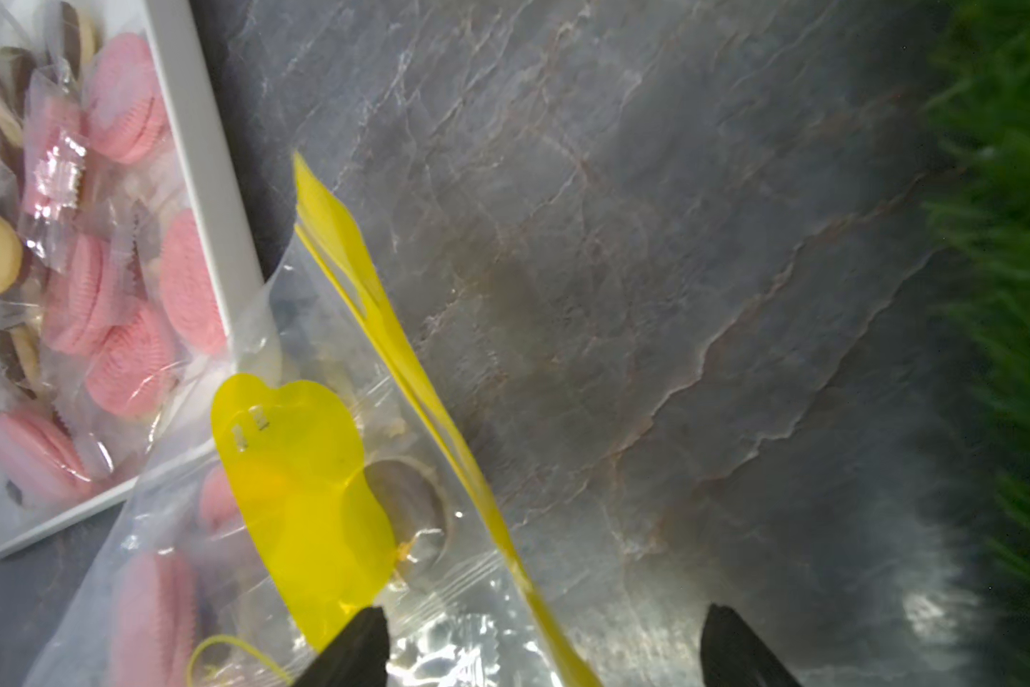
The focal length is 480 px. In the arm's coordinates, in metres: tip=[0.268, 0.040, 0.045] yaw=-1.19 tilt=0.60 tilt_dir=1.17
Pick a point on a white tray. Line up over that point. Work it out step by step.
White tray: at (125, 9)
Going straight down, the gripper lands at: (602, 561)
Offset right in the picture ~ -0.198 m
Offset up in the picture ~ 0.177 m
Picture right, in the arm's axes = (cos(yaw), sin(yaw)) = (cos(-1.19), sin(-1.19)) = (0.372, -0.928)
Picture up, in the arm's axes = (-sin(yaw), cos(yaw)) = (0.928, 0.372)
Move = offset right * picture right + offset up * picture up = -0.198 * (0.372, -0.928) + 0.177 * (0.928, 0.372) = (0.091, 0.250) m
Target = tip + move = (0.268, 0.040) + (0.091, 0.250) = (0.359, 0.290) m
Length of the move = sqrt(0.091**2 + 0.250**2) = 0.266 m
Already lined up (within 0.02 m)? 0.266 >= 0.02, so no
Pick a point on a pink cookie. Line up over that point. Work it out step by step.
Pink cookie: at (187, 286)
Going straight down, the gripper lands at: (602, 561)
Offset right in the picture ~ -0.143 m
Offset up in the picture ~ 0.071 m
Picture right, in the arm's axes = (cos(yaw), sin(yaw)) = (cos(-1.19), sin(-1.19)) = (0.372, -0.928)
Picture up, in the arm's axes = (-sin(yaw), cos(yaw)) = (0.928, 0.372)
Move = offset right * picture right + offset up * picture up = -0.143 * (0.372, -0.928) + 0.071 * (0.928, 0.372) = (0.013, 0.159) m
Target = tip + move = (0.268, 0.040) + (0.013, 0.159) = (0.281, 0.199) m
Length of the move = sqrt(0.013**2 + 0.159**2) = 0.160 m
Already lined up (within 0.02 m)? 0.160 >= 0.02, so no
